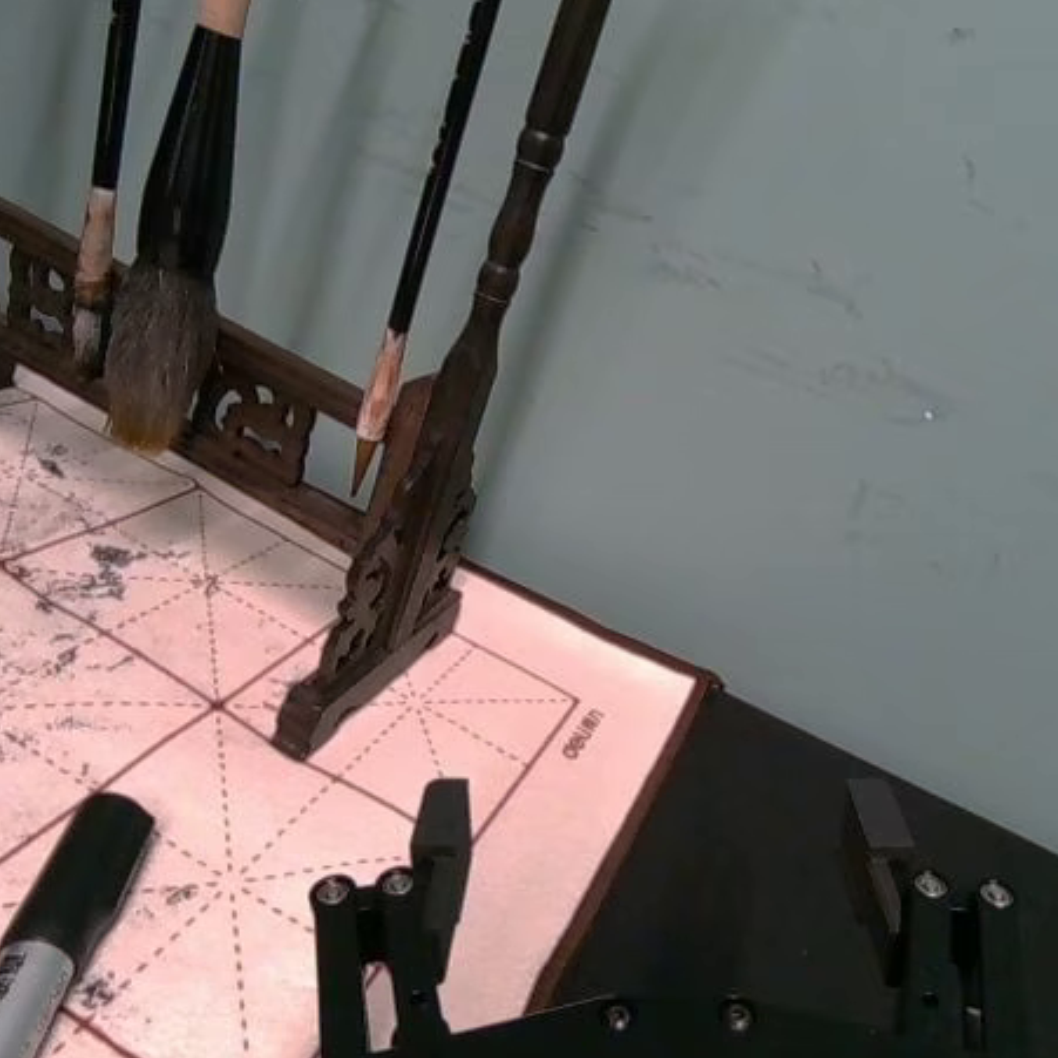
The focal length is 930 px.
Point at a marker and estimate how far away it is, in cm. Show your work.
Pixel: (73, 901)
Opposite edges: (11, 926), (84, 968)
Apparent span = sqrt((84 - 11)^2 + (968 - 926)^2) = 84 px
True span ≈ 1.9 cm
Distance from the camera = focal length * true span / apparent span = 930 * 1.9 / 84 = 21.0 cm
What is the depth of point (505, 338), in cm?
40.5
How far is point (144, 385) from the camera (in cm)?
30.2
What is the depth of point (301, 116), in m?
0.397
